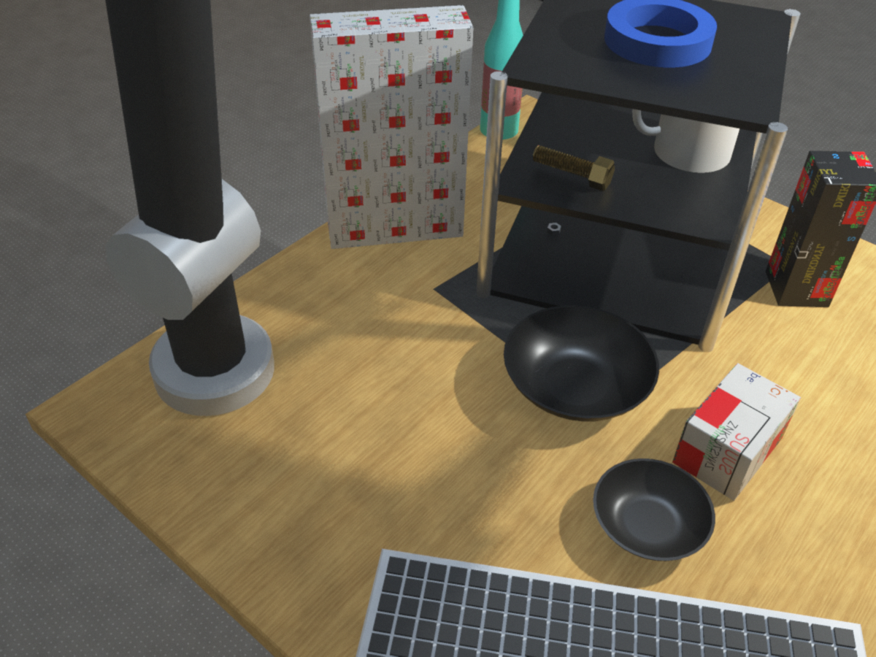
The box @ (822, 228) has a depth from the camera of 1014mm.
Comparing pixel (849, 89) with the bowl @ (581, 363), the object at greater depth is pixel (849, 89).
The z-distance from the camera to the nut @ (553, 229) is 1173mm.
